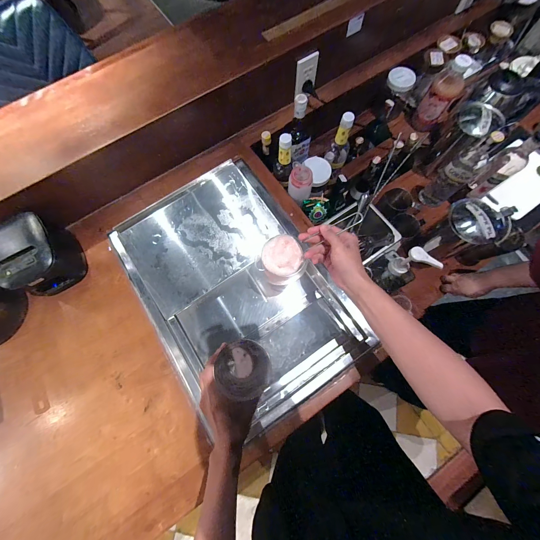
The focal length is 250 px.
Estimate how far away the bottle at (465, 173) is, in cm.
70.6
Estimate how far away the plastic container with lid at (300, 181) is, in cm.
66.5
